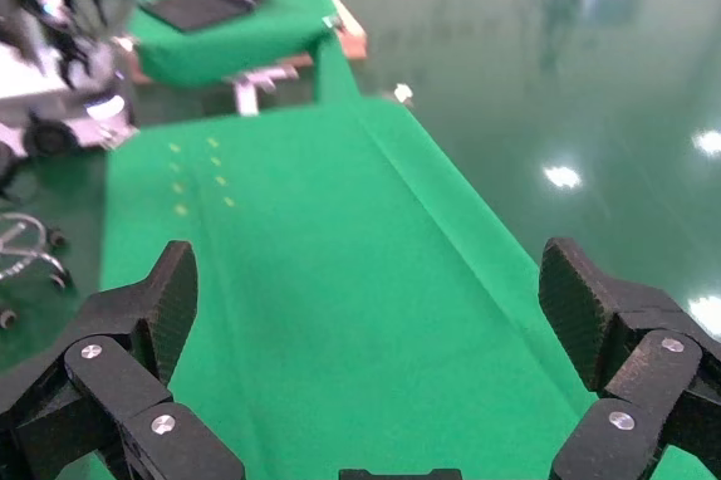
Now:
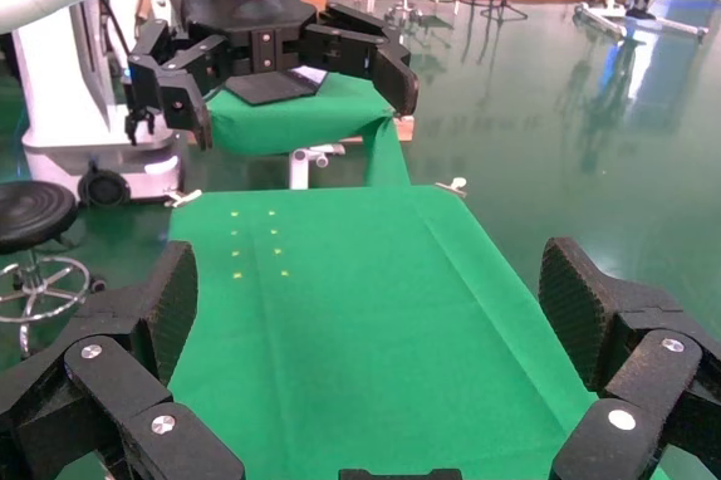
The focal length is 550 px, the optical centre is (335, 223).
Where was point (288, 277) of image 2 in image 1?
[233, 206]
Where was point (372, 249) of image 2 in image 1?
[319, 169]
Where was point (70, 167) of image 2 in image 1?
[8, 120]
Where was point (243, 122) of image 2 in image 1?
[178, 52]
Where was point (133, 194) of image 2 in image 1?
[82, 141]
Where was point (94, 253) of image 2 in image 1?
[50, 206]
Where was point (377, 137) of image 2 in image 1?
[322, 55]
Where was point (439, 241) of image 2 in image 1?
[387, 154]
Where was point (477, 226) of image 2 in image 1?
[426, 134]
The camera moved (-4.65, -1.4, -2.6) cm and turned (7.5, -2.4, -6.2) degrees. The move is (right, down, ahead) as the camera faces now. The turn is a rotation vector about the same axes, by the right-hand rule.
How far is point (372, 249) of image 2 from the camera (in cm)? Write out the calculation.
Match in image 1: (319, 169)
Lens distortion: small
With the camera's turn undone = (319, 169) rotated by (-7.5, 2.4, 6.2) degrees = (344, 241)
Disparity in x = 344 - 372 = -28 px
Pixels from centre = 344 - 335 = 9 px
Depth = (focal length × move right - pixels from centre × move ahead) / disparity = (550 × (-4.65) - 9 × (-2.6)) / (-28) = (-2557.5 - (-23.4)) / (-28) = -2534.1 / (-28) = 90.5 cm
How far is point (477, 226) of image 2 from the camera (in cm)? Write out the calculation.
Match in image 1: (426, 134)
Lens distortion: small
With the camera's turn undone = (426, 134) rotated by (-7.5, 2.4, 6.2) degrees = (454, 218)
Disparity in x = 454 - 477 = -23 px
Pixels from centre = 454 - 335 = 119 px
Depth = (focal length × move right - pixels from centre × move ahead) / disparity = (550 × (-4.65) - 119 × (-2.6)) / (-23) = (-2557.5 - (-309.4)) / (-23) = -2248.1 / (-23) = 97.7 cm
